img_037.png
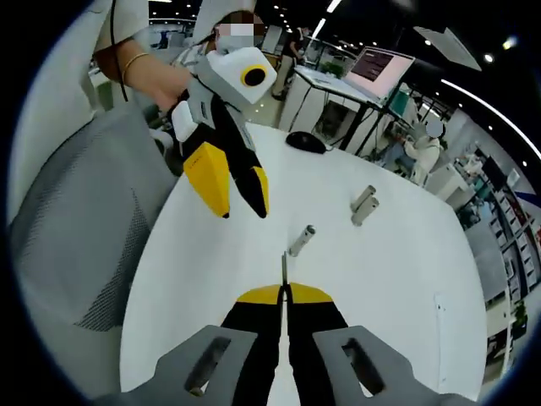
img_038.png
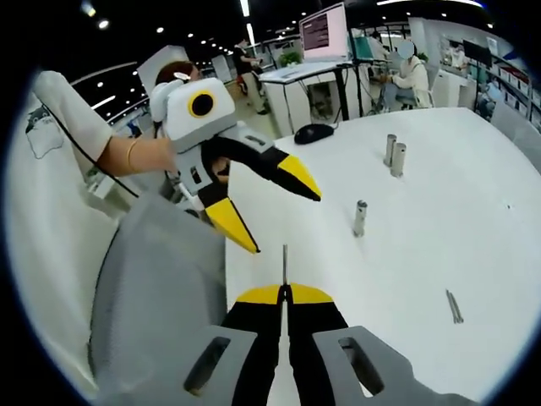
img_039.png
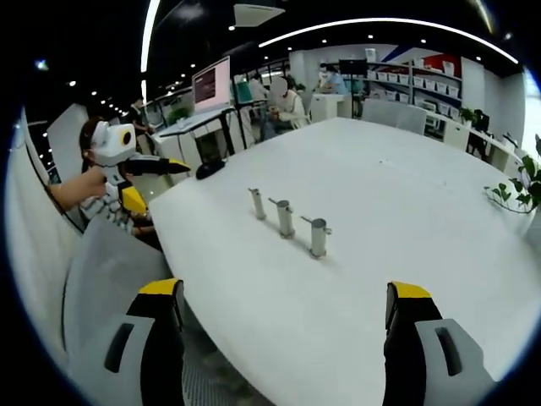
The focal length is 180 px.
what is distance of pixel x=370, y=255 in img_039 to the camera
Pixel x=370, y=255 in img_039 sits about 24.1 centimeters away.
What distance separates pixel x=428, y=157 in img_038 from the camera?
28.9 centimeters or so.
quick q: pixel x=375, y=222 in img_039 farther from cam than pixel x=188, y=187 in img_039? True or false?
false
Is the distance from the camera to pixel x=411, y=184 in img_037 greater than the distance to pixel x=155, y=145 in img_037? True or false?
true
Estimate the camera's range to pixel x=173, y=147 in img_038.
That's 15.0 centimeters.
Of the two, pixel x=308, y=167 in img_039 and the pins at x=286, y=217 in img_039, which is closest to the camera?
Should be the pins at x=286, y=217 in img_039.
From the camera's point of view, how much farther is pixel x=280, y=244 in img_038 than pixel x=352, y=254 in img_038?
That's about 4.3 centimeters.
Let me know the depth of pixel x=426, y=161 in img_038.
It's roughly 28.5 centimeters from the lens.
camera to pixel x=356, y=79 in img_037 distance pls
56.0 centimeters from the camera.
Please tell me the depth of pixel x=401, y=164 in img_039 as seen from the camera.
The camera is 45.8 centimeters from pixel x=401, y=164 in img_039.
